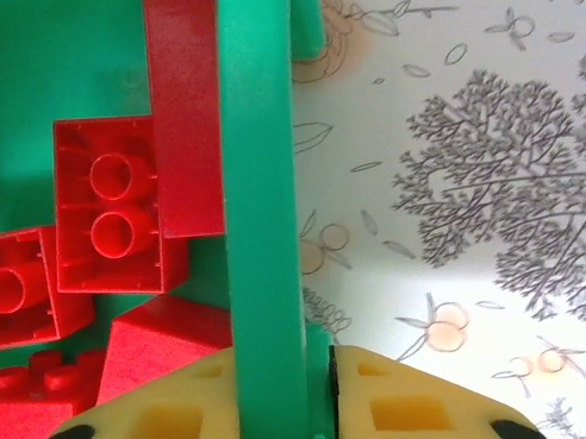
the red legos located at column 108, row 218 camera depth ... 12.6 cm.
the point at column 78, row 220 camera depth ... 12.9 cm.
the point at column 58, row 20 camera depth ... 14.7 cm.
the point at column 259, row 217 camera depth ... 6.7 cm.
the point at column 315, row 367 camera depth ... 8.4 cm.
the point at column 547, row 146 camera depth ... 13.4 cm.
